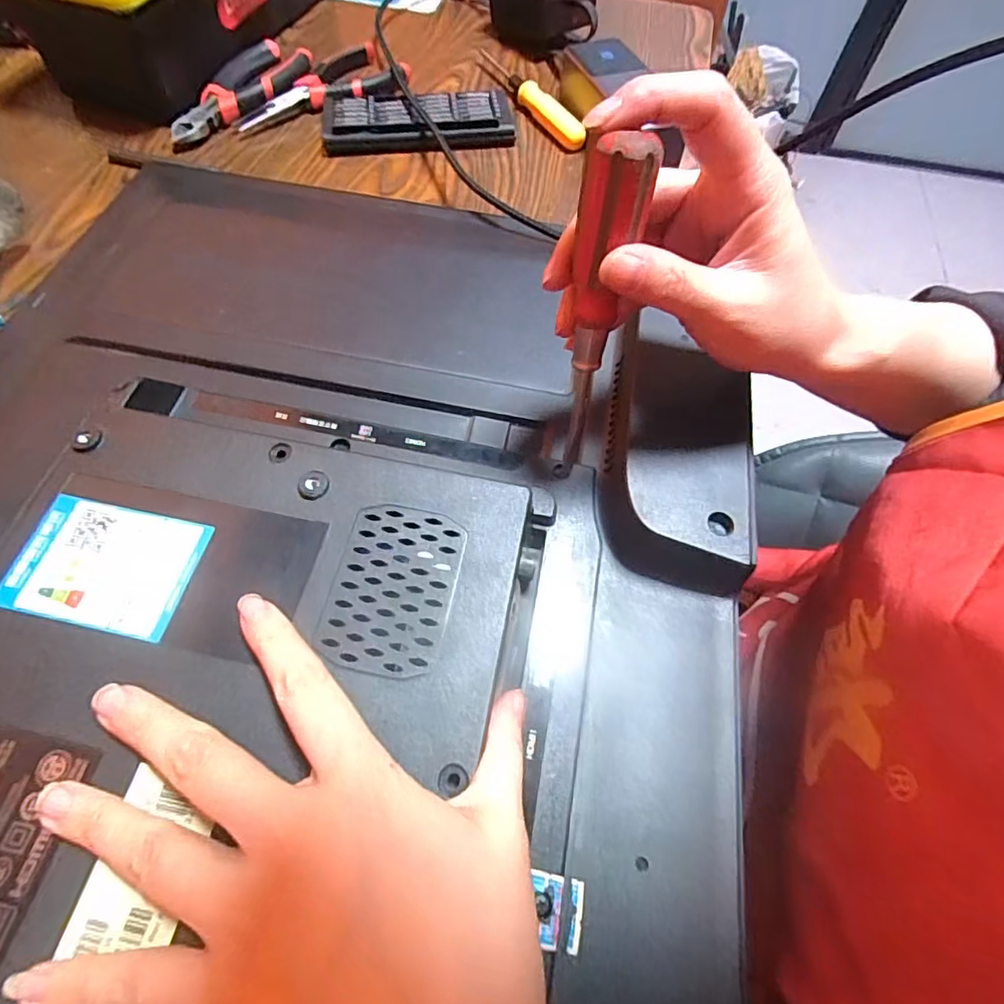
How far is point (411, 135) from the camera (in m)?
0.48
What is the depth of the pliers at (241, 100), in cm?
49.8
